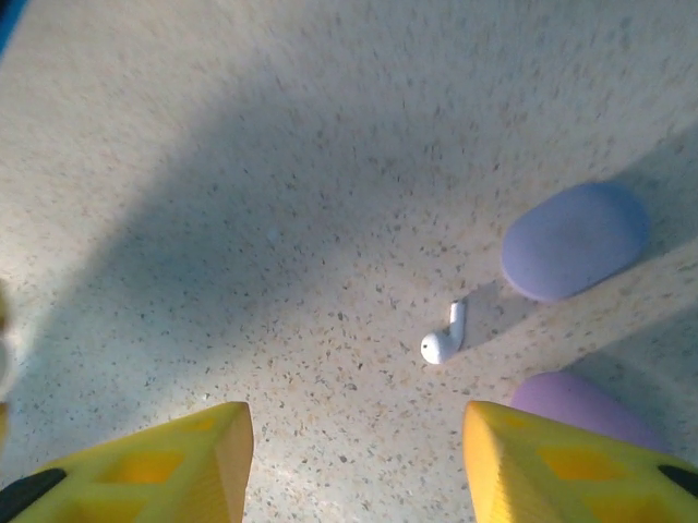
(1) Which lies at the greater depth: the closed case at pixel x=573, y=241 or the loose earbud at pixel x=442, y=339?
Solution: Of the closed case at pixel x=573, y=241 and the loose earbud at pixel x=442, y=339, the one with the larger depth is the loose earbud.
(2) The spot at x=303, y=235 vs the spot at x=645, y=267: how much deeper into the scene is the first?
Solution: The extra depth of the spot at x=303, y=235 over the spot at x=645, y=267 is 7.6 cm.
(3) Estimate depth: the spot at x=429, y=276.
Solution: The camera is separated from the spot at x=429, y=276 by 22.3 cm.
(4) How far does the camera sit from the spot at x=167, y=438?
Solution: Looking through the camera, the spot at x=167, y=438 is about 7.4 cm away.
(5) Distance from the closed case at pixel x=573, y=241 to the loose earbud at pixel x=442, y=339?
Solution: The loose earbud at pixel x=442, y=339 and the closed case at pixel x=573, y=241 sit about 7.2 cm from each other.
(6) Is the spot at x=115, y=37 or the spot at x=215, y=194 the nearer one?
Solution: The spot at x=115, y=37 and the spot at x=215, y=194 differ in depth, and the closer of them is the spot at x=215, y=194.
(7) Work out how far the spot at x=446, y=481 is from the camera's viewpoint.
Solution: In camera coordinates, the spot at x=446, y=481 has a depth of 19.8 cm.
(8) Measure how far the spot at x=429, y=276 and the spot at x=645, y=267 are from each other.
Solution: As the crow flies, the spot at x=429, y=276 to the spot at x=645, y=267 is 9.6 cm.
